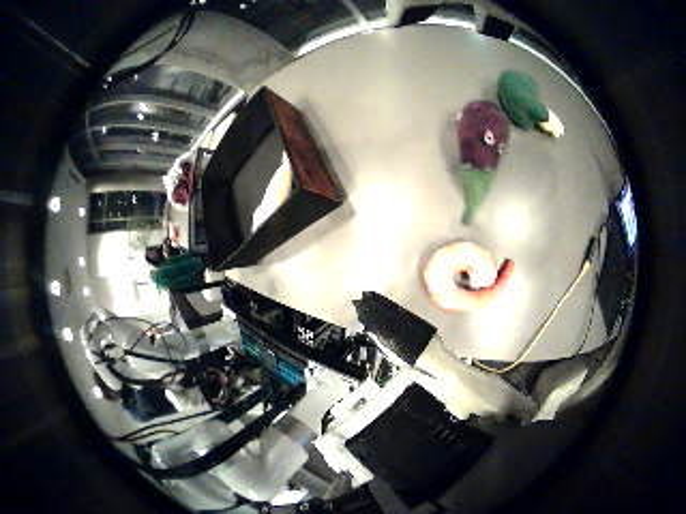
(1) Who's farther from the camera here, the point at x=273, y=191 or the point at x=455, y=345?
Solution: the point at x=273, y=191
(2) Who's farther from the camera here, the point at x=331, y=258 or the point at x=230, y=360?
Solution: the point at x=230, y=360
(3) Who's farther from the camera here, the point at x=348, y=204 or the point at x=434, y=266?
Solution: the point at x=348, y=204
(4) What distance separates the point at x=412, y=121 from the camera?
Solution: 0.249 metres
(5) need distance the point at x=331, y=258 to the point at x=348, y=204
Solution: 0.124 metres
(6) Between the point at x=434, y=266 and the point at x=412, y=121, what's the distance?
Solution: 0.289 metres
